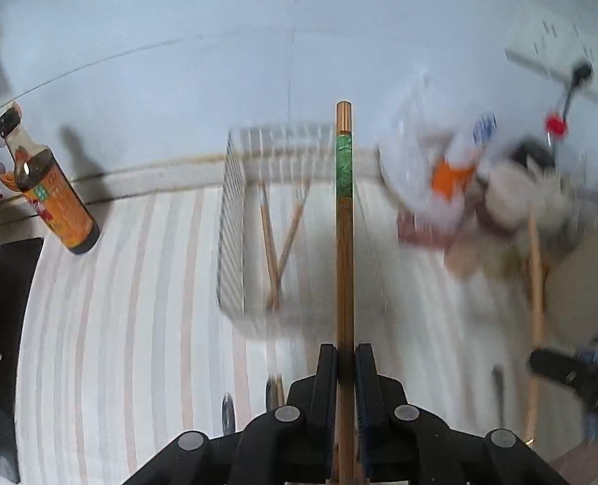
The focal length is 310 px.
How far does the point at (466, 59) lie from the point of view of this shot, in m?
0.30
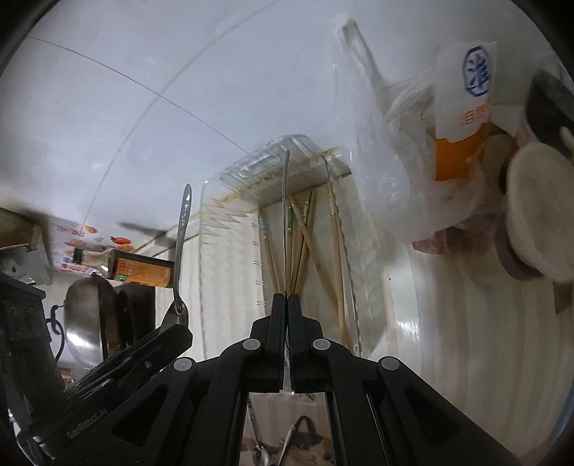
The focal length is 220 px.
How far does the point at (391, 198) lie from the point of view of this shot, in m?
0.14
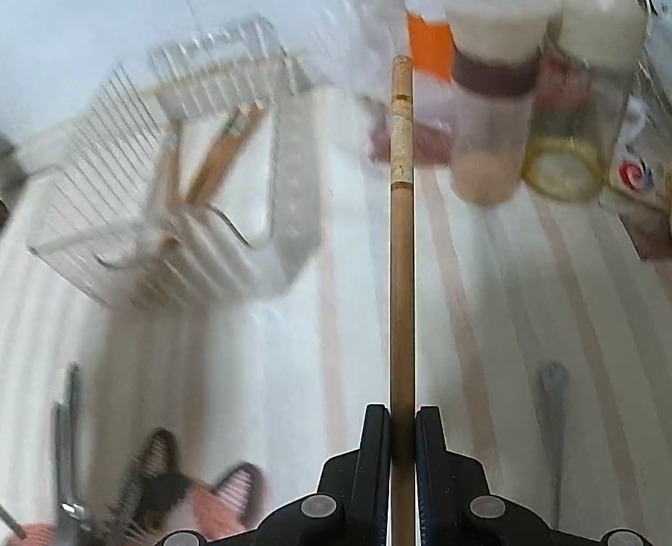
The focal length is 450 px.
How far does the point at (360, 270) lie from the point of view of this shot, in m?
0.30
